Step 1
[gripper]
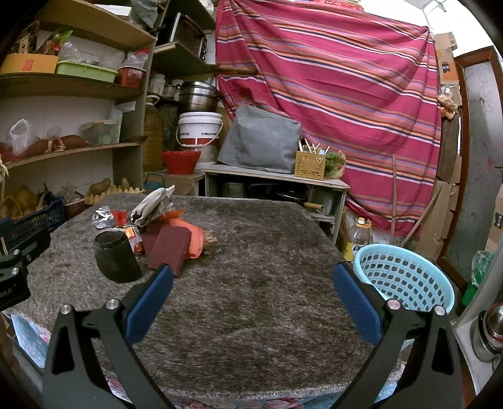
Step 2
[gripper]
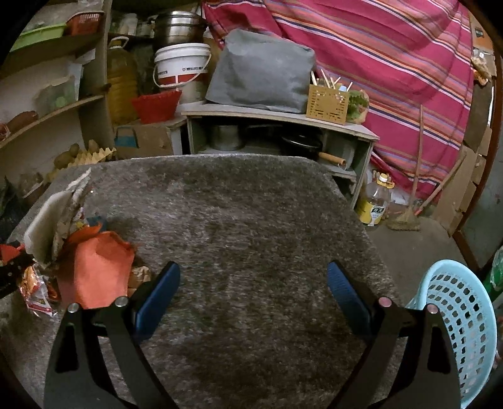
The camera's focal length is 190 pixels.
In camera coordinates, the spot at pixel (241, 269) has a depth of nineteen centimetres.
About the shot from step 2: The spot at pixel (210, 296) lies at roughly seventeen centimetres from the camera.
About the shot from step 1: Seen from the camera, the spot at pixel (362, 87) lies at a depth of ninety-nine centimetres.
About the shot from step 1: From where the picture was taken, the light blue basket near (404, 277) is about thirty-five centimetres away.
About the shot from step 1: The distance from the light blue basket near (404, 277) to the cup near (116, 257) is sixty centimetres.
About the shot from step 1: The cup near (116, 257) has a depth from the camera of twenty-two centimetres.
